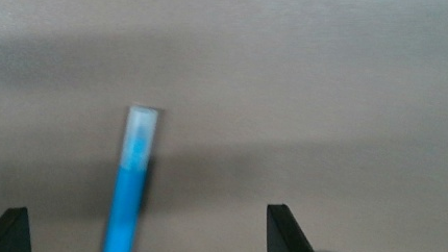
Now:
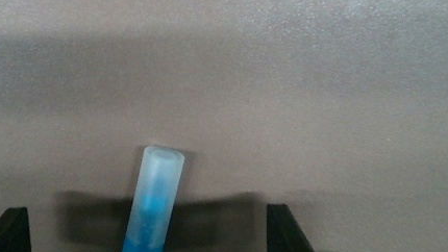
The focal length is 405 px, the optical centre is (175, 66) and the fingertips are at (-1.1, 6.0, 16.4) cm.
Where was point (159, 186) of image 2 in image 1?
[140, 131]
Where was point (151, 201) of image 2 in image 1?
[135, 143]
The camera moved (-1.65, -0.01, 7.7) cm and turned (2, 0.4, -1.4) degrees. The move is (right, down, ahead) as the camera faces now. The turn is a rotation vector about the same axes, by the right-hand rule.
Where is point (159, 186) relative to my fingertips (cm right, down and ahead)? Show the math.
Same point in image 1: (140, 131)
Lens distortion: small
With the camera's turn undone = (140, 131) rotated by (-2, -0.4, 1.4) degrees = (135, 145)
Shift in y = 145 - 186 = -41 px
Pixels from centre = 145 - 66 = 79 px
Depth = (focal length * move down - pixels from centre * move ahead) / shift = (405 * (-0.01) - 79 * 7.7) / (-41) = (-4.05 - 608.3) / (-41) = -612.35 / (-41) = 14.9 cm
Right of the camera = (x - centre x) * depth / focal length = (159 - 175) * 14.9 / 405 = -0.6 cm
Down from the camera = (y - centre y) * depth / focal length = (186 - 66) * 14.9 / 405 = 4.4 cm
Offset = (right, down, depth) - fingertips = (-0.6, 4.4, 14.9) - (-1.1, 6.0, 16.4) = (0.5, -1.6, -1.5) cm
Would the fingertips close on that exact spot? maybe
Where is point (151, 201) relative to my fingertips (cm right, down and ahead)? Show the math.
Same point in image 1: (135, 143)
Lens distortion: small
With the camera's turn undone = (135, 143) rotated by (-2, -0.4, 1.4) degrees = (130, 157)
Shift in y = 157 - 201 = -44 px
Pixels from centre = 157 - 66 = 91 px
Depth = (focal length * move down - pixels from centre * move ahead) / shift = (405 * (-0.01) - 91 * 7.7) / (-44) = (-4.05 - 700.7) / (-44) = -704.75 / (-44) = 16.0 cm
Right of the camera = (x - centre x) * depth / focal length = (151 - 175) * 16.0 / 405 = -0.9 cm
Down from the camera = (y - centre y) * depth / focal length = (201 - 66) * 16.0 / 405 = 5.3 cm
Offset = (right, down, depth) - fingertips = (-0.9, 5.3, 16.0) - (-1.1, 6.0, 16.4) = (0.2, -0.7, -0.4) cm
Would the fingertips close on that exact spot? yes
